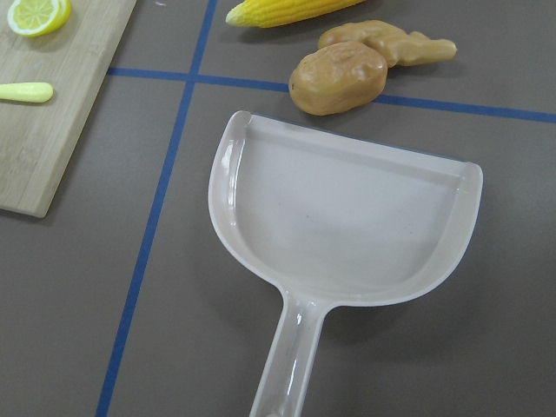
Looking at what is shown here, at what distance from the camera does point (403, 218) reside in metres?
0.370

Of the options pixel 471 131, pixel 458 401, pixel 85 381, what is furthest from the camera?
pixel 471 131

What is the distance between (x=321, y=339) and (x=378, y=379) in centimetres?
5.5

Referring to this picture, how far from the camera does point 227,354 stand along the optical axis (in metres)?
0.349

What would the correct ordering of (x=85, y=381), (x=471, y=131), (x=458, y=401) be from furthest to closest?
(x=471, y=131) → (x=85, y=381) → (x=458, y=401)

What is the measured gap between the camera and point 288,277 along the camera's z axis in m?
0.359

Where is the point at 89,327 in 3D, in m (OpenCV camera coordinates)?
(-0.171, 0.105, 0.365)

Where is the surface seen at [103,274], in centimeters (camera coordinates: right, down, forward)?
(-16.4, 5.9, 37.9)

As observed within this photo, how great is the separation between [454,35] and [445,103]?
0.279 feet

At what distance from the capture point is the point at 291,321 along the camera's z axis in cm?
30.8

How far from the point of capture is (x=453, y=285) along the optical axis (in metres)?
0.351

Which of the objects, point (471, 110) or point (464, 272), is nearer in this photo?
point (464, 272)

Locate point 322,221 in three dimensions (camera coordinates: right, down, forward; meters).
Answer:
(0.041, 0.009, 0.375)

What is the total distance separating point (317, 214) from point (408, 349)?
140mm

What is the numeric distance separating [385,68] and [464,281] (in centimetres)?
20.7

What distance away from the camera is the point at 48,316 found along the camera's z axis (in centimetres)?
37.1

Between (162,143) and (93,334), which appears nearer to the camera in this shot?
(93,334)

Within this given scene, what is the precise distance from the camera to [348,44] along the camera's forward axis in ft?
1.232

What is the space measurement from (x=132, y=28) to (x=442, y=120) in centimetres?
35.5

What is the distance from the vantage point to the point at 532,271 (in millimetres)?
350

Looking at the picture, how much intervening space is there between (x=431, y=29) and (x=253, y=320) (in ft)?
1.153

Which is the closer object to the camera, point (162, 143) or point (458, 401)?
point (458, 401)

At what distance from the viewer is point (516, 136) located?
1.270 ft
